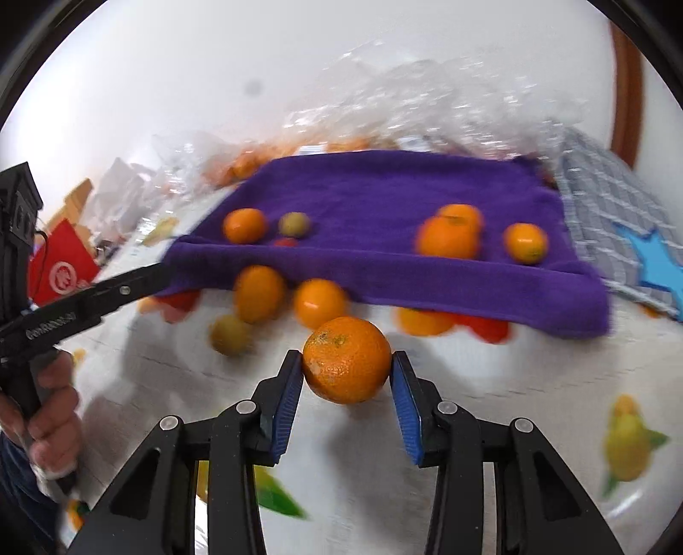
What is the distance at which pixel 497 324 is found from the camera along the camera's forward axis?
15.3 centimetres

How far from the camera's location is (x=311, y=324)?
15.7 cm

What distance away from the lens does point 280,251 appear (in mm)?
175

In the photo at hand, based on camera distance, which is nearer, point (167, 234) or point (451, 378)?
point (451, 378)

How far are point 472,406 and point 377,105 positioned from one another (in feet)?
1.39

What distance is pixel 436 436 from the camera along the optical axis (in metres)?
0.07

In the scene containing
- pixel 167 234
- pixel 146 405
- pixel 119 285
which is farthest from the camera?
pixel 167 234

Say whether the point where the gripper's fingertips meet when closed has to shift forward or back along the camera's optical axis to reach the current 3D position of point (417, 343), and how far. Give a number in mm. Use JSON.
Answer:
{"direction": "forward", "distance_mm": 25}

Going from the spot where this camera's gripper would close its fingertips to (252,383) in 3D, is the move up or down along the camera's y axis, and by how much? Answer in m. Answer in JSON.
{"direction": "down", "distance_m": 0.021}

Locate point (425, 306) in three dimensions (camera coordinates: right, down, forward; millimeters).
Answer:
(51, 11, 166)

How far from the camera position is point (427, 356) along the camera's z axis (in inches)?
5.76

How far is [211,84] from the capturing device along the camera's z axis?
0.36 metres

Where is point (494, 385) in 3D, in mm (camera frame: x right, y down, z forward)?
(84, 54, 125)

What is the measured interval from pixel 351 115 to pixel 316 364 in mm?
407

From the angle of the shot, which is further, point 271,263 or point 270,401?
point 271,263

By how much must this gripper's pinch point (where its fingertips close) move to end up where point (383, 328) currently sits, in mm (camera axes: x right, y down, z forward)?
(23, -12, 36)

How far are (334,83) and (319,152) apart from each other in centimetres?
14.2

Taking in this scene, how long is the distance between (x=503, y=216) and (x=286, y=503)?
28.8 cm

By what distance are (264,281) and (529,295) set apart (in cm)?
17.2

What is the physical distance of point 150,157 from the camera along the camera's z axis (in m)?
0.49

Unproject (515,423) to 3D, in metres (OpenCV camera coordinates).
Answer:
(0.053, 0.042, 0.062)

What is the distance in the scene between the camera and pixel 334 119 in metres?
0.37

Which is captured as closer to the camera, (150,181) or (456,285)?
(456,285)

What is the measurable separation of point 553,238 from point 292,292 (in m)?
0.21

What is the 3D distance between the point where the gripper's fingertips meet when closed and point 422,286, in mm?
66

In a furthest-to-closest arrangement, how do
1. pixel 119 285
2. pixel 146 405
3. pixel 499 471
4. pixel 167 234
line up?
pixel 167 234
pixel 146 405
pixel 119 285
pixel 499 471

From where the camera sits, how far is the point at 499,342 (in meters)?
0.14
